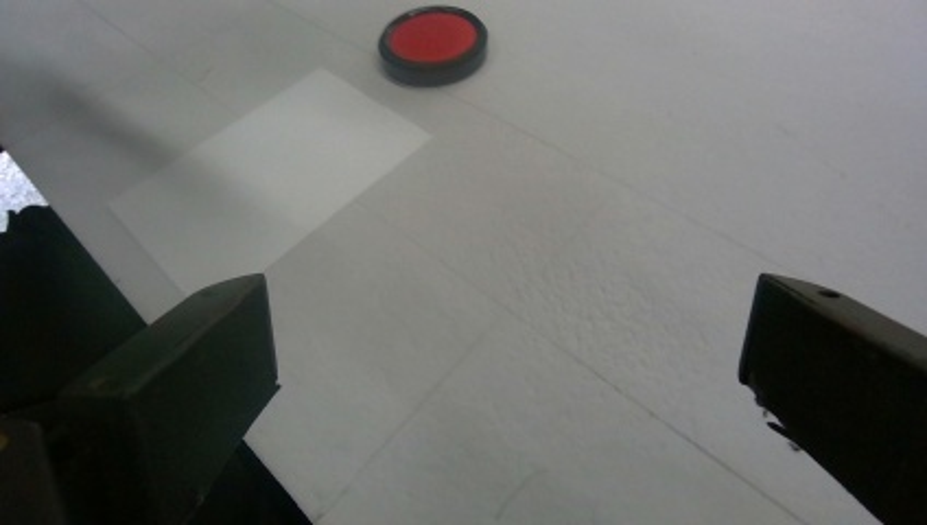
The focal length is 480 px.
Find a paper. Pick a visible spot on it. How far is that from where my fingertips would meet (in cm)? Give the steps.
Where the fingertips would meet: at (500, 289), depth ≈ 11.2 cm
Paper: at (272, 178), depth ≈ 25.8 cm
Ahead = object depth - fingertip depth = 25.8 - 11.2 = 14.6 cm
Right of the fingertips ≈ -11.2 cm
Down from the fingertips ≈ -5.2 cm
Distance = sqrt(ahead^2 + right^2 + down^2) = sqrt(14.6^2 + (-11.2)^2 + (-5.2)^2) = 19.1 cm
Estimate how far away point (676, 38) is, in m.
0.30
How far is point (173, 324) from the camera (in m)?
0.06
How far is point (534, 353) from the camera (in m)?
0.19
